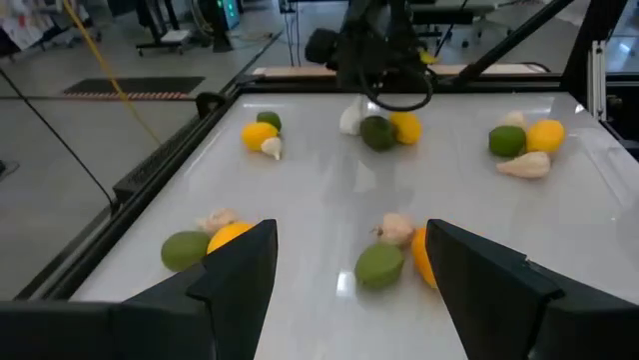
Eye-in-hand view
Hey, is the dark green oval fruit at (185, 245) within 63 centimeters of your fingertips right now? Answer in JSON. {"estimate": true}
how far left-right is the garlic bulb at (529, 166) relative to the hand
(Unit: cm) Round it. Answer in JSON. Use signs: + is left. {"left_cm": -28}
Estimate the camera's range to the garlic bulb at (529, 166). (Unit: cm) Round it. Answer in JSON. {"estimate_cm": 45}
